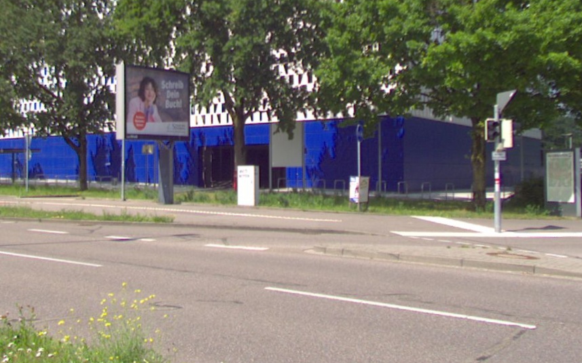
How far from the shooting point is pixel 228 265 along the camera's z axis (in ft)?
35.2

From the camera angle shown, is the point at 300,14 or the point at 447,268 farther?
the point at 300,14

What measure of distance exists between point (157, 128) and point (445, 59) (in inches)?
435

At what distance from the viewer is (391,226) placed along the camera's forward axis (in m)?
21.0

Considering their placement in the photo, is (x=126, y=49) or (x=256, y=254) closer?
(x=256, y=254)

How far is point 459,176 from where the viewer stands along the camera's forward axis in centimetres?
5258

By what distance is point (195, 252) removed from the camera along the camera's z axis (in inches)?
500

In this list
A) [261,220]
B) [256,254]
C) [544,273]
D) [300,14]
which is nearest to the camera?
[544,273]

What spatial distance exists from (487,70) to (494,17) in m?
1.84

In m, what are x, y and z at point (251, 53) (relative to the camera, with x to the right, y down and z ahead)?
(-1.66, -5.10, 27.58)

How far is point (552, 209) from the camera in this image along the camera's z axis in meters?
25.8

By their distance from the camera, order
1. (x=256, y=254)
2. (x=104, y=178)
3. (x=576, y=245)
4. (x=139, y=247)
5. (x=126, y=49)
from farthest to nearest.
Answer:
(x=104, y=178) > (x=126, y=49) > (x=576, y=245) > (x=139, y=247) > (x=256, y=254)

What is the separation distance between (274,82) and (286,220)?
1059 cm

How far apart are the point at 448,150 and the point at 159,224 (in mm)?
35044

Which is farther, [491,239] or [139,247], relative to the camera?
[491,239]

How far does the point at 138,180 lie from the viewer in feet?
176

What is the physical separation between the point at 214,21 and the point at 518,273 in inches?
820

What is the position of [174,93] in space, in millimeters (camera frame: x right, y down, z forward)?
(-4814, -3496, 27274)

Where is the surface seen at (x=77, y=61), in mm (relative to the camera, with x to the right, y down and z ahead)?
(-11644, -6373, 35558)

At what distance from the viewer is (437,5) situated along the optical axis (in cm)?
2396

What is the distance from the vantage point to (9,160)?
62.0 metres

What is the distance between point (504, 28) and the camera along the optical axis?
907 inches

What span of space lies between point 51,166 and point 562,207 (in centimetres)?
4566
